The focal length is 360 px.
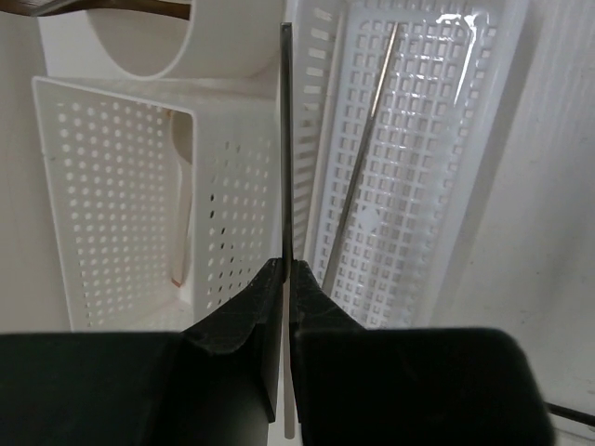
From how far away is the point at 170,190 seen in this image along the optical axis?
0.999 ft

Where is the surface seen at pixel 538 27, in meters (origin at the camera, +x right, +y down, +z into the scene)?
(0.110, -0.092, 0.165)

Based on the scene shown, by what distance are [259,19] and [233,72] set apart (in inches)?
1.25

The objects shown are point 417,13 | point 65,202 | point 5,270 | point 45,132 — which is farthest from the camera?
point 5,270

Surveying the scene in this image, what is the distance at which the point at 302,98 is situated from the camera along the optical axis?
20.2 cm

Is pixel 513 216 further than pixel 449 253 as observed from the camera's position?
No

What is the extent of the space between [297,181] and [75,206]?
0.486ft

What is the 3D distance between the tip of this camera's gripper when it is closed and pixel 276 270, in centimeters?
2.2

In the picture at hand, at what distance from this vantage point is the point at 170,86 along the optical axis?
19.5 cm

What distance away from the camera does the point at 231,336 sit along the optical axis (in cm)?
7.3

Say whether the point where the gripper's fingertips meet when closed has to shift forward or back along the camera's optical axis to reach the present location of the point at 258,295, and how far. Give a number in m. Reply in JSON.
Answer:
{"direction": "back", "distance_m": 0.046}

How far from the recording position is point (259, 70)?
233 millimetres

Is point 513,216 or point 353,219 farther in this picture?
point 353,219

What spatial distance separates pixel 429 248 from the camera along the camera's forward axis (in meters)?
0.218

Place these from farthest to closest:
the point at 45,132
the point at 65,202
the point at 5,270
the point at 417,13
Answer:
the point at 5,270 > the point at 65,202 > the point at 45,132 > the point at 417,13

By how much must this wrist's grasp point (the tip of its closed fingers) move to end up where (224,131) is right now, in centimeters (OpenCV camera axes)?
(-2.9, -6.1, 2.0)

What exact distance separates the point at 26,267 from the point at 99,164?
10.10 inches

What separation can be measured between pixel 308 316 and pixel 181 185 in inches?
9.62

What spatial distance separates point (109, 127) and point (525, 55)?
0.807 ft

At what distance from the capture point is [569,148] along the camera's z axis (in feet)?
0.569

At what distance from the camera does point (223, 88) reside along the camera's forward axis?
232mm

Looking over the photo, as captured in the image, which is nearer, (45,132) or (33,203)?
(45,132)

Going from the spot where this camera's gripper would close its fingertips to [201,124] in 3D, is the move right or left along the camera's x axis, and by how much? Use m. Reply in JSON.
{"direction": "left", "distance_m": 0.036}

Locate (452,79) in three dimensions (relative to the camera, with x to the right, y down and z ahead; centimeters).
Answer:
(7.8, -7.7, 18.6)

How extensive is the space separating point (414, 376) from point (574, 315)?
216mm

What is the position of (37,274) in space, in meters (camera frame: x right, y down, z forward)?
(-0.308, 0.054, 0.422)

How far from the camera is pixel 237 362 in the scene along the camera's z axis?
4.7cm
